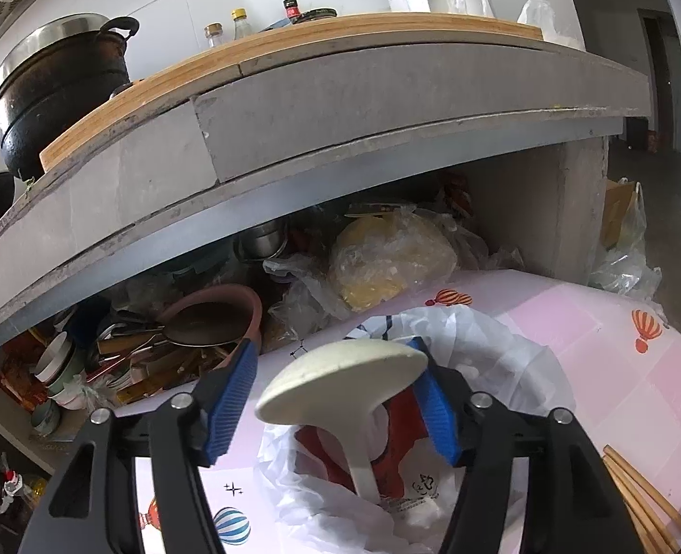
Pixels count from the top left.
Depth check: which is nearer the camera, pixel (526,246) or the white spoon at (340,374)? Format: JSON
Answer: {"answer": "white spoon at (340,374)"}
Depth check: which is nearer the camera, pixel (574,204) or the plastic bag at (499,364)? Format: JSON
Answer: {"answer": "plastic bag at (499,364)"}
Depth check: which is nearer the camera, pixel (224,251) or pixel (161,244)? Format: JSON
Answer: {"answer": "pixel (161,244)"}
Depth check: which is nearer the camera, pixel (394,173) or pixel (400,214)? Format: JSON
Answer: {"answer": "pixel (394,173)"}
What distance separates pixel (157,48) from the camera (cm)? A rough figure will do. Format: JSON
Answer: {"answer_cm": 45}
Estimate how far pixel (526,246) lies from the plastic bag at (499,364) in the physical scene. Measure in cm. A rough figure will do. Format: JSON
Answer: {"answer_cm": 41}
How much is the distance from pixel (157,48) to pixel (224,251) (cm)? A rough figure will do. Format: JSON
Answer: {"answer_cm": 56}
